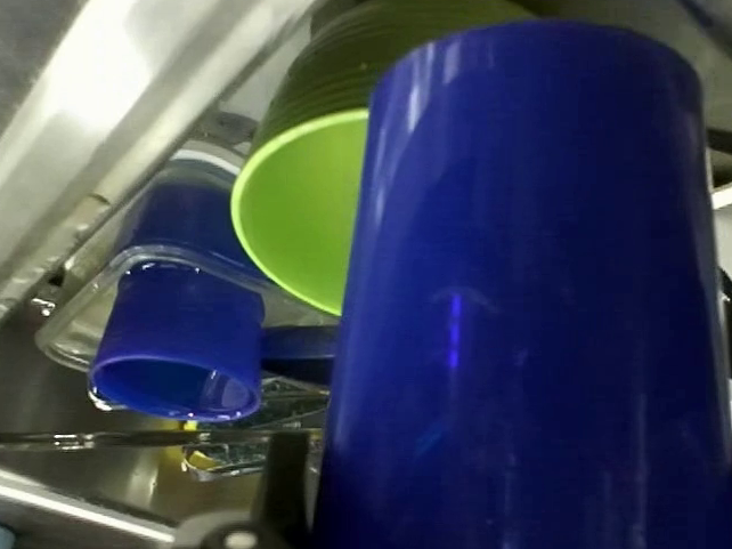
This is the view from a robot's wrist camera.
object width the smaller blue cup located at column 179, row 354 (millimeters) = 64
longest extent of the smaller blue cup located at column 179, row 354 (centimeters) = 12
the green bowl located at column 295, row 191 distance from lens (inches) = 12
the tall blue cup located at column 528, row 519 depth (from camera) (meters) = 0.12
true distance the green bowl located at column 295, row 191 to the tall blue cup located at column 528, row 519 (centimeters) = 22
